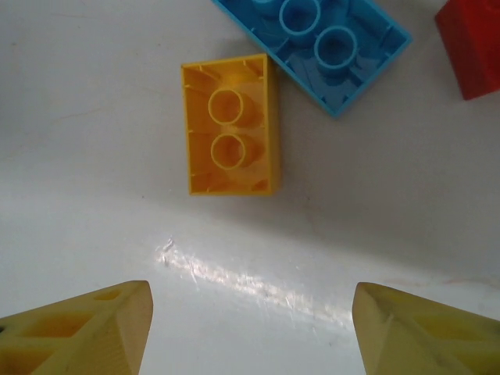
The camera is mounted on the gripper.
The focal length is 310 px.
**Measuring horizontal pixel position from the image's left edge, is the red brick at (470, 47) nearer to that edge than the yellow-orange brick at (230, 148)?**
No

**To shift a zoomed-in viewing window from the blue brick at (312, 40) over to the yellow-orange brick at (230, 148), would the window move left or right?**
Left

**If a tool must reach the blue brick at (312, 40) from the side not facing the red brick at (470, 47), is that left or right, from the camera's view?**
Left

